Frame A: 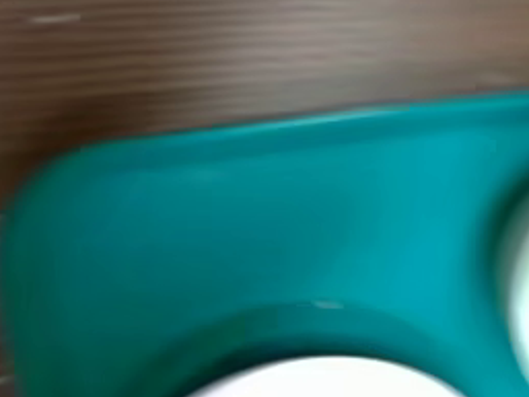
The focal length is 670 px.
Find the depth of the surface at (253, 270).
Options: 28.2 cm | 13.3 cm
28.2 cm

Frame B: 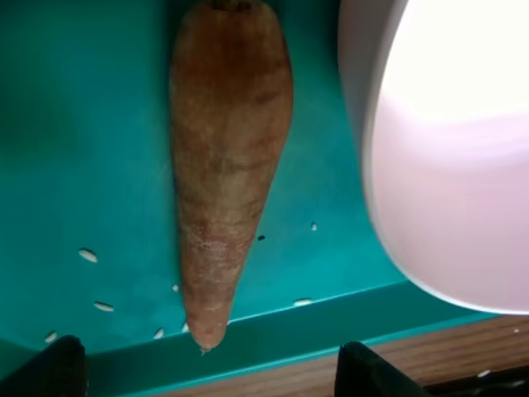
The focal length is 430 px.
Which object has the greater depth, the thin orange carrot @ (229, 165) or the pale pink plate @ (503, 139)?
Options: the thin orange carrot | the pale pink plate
the pale pink plate

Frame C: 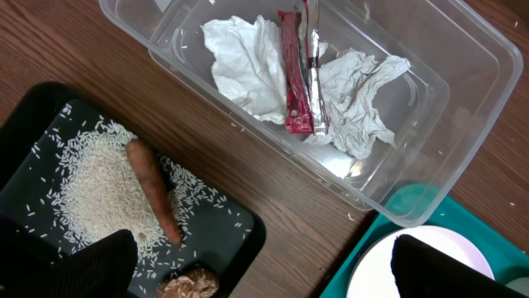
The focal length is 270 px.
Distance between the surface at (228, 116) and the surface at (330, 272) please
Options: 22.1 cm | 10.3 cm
22.1 cm

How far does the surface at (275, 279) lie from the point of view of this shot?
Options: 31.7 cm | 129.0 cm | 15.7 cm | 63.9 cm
31.7 cm

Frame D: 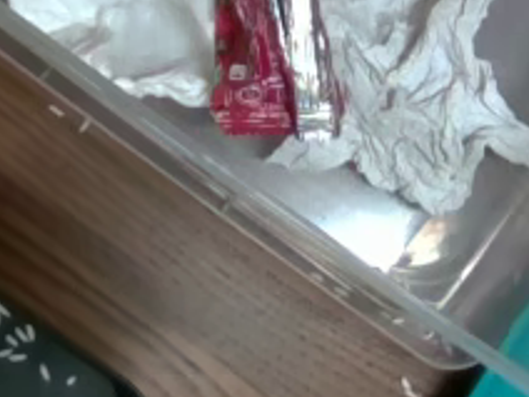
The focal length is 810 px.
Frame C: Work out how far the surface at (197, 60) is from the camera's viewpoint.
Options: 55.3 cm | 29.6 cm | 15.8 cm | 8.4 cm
29.6 cm

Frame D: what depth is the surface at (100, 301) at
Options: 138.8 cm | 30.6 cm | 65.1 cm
30.6 cm

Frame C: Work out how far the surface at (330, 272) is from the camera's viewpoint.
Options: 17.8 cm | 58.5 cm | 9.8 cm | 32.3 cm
32.3 cm

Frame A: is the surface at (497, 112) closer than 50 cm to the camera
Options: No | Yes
Yes

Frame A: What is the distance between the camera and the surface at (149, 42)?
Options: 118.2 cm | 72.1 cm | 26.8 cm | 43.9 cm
26.8 cm

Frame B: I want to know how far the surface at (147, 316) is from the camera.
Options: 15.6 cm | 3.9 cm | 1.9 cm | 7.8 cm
15.6 cm

